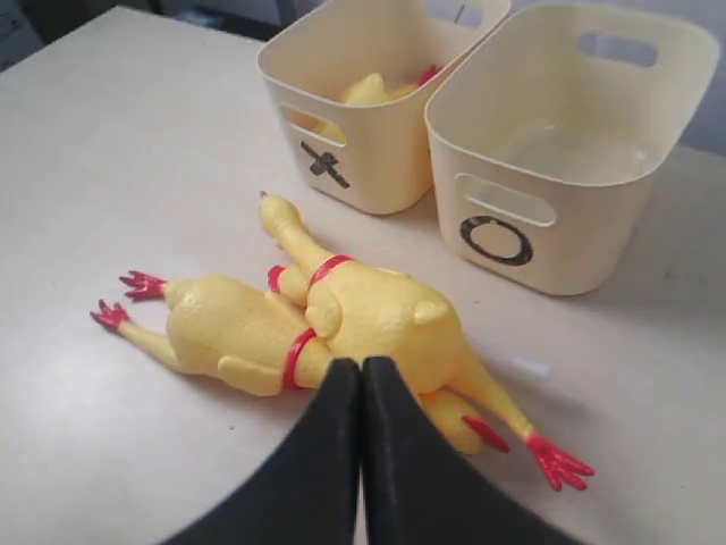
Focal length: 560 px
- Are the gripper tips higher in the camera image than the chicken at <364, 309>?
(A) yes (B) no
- B
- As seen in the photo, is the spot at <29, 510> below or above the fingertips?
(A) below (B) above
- A
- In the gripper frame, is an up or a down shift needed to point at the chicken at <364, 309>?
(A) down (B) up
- A
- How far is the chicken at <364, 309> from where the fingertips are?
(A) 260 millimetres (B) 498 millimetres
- A
